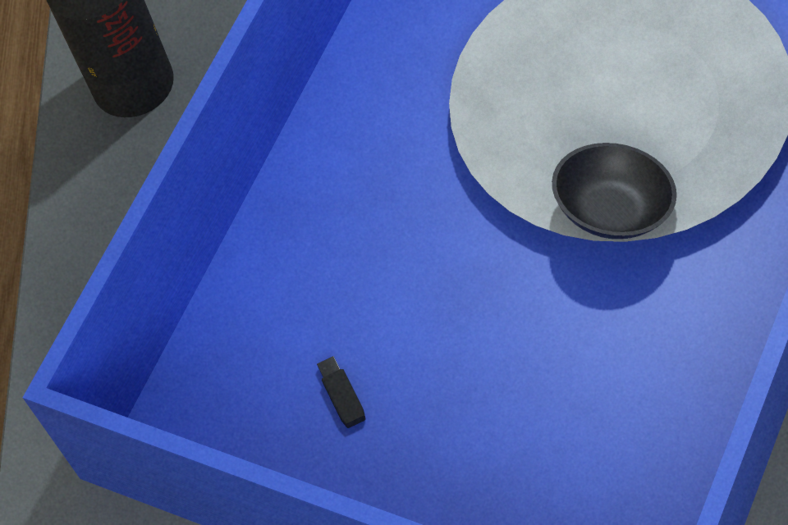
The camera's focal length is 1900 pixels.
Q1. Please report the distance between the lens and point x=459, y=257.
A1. 1.25 meters

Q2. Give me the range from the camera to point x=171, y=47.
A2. 1.37 meters

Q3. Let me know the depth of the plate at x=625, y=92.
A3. 1.29 meters

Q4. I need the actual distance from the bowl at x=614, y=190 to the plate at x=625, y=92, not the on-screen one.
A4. 0.09 meters

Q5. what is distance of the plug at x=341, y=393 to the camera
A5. 1.20 meters

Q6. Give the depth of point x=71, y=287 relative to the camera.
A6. 1.28 meters

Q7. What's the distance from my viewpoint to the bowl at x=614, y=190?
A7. 1.24 meters

